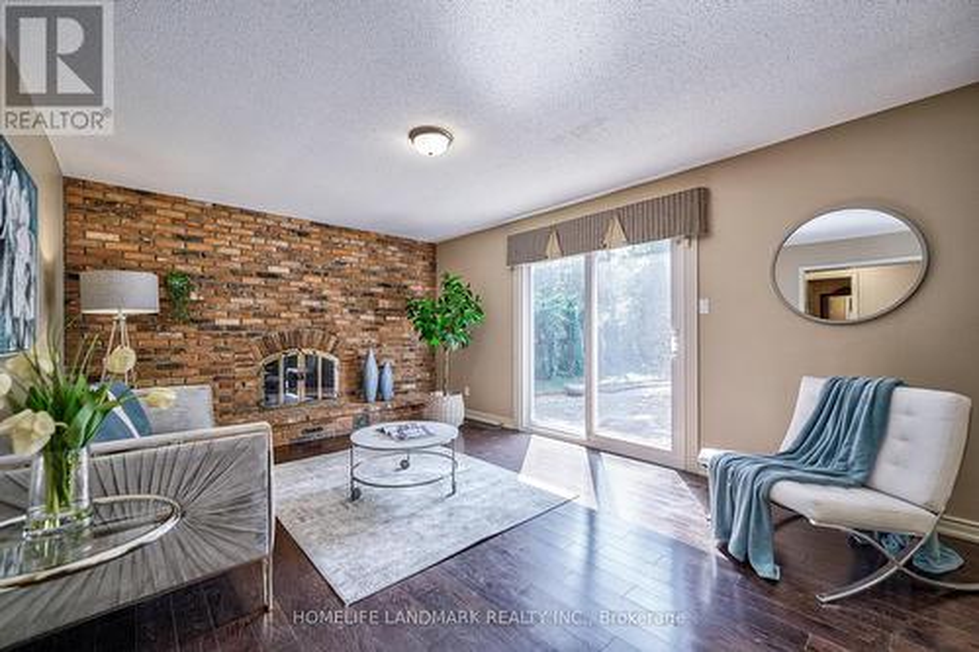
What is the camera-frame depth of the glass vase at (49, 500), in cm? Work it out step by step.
Edges: (44, 450), (44, 535)
Physical size across the line of sight ≈ 25.0 cm
Size in the image = 535 - 450 = 85 px
Focal length ≈ 400 px
Depth = focal length · physical size / size in the image = 400 · 25.0 / 85 = 117.6 cm
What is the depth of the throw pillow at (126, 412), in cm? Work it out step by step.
Edges: (120, 382), (120, 440)
Physical size across the line of sight ≈ 27.7 cm
Size in the image = 440 - 382 = 58 px
Depth = focal length · physical size / size in the image = 400 · 27.7 / 58 = 191.0 cm
